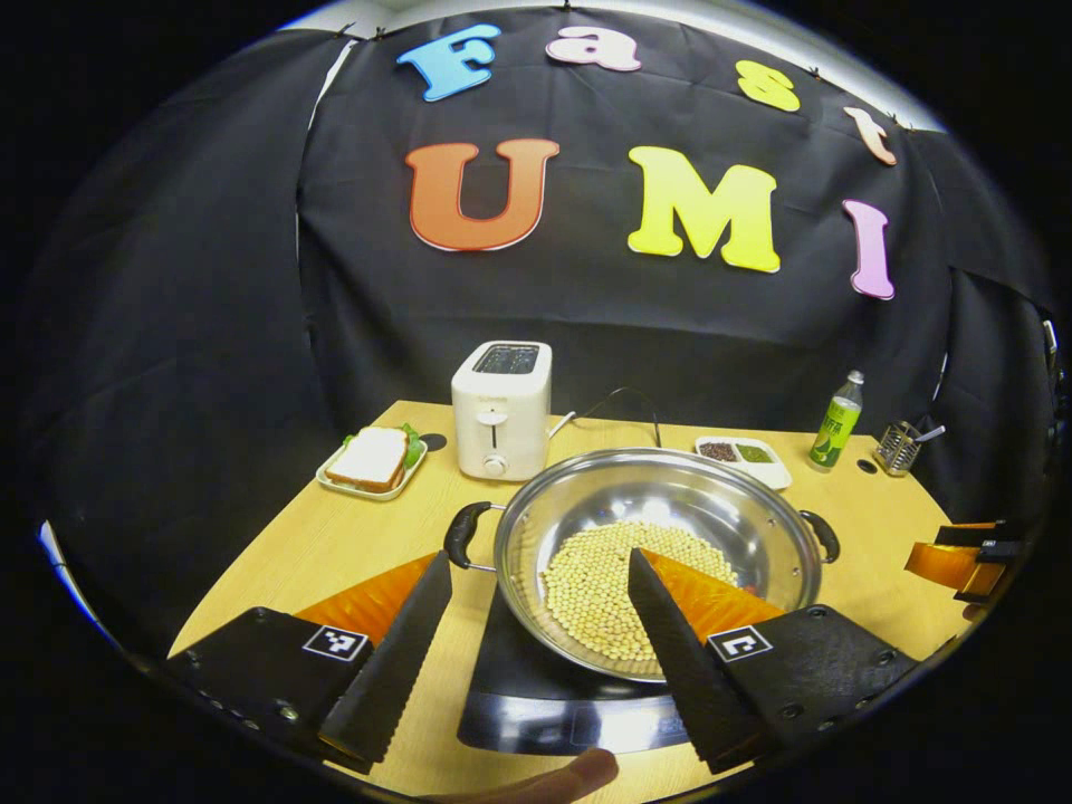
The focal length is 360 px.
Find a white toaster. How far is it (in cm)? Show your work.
Position in the image: (504, 375)
Endpoints: (454, 408), (549, 411)
Apparent size = √((549 - 454)² + (411 - 408)²) = 95 px
Real size ≈ 11.7 cm
Depth = focal length × real size / apparent size = 360 × 11.7 / 95 = 44.3 cm
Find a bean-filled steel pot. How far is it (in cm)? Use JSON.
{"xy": [663, 487], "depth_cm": 34.1}
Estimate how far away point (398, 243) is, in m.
0.583
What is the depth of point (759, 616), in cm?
7.9
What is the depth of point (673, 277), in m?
0.615
